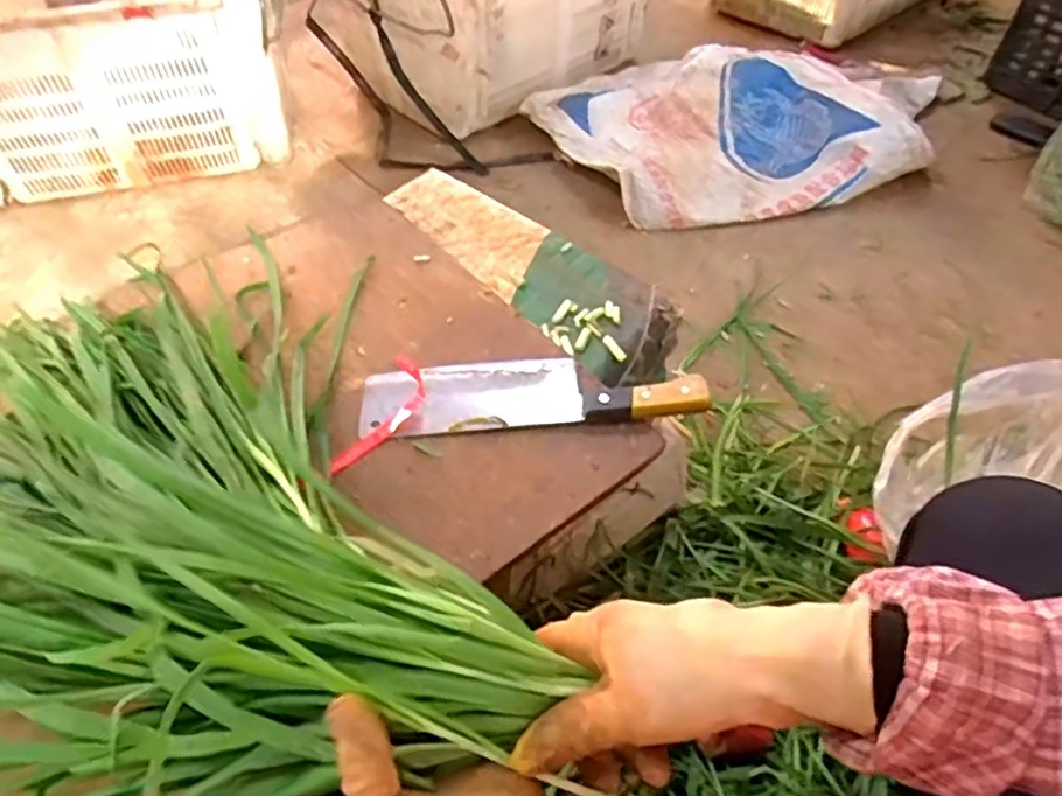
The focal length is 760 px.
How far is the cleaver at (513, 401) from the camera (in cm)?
60.4
